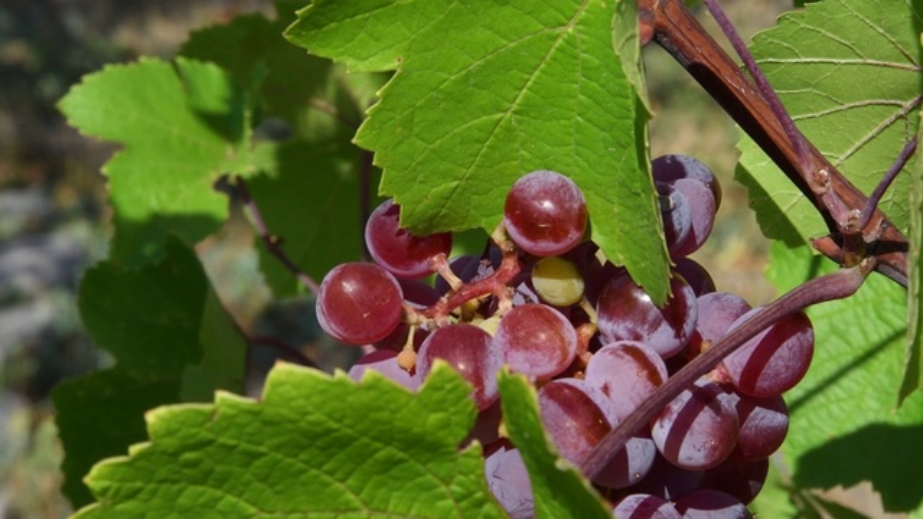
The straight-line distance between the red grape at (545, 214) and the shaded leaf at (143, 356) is one hundred eighty-five millimetres.
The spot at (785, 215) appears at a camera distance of three hundred fifty-five millimetres.
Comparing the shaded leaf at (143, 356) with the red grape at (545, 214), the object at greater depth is the shaded leaf.
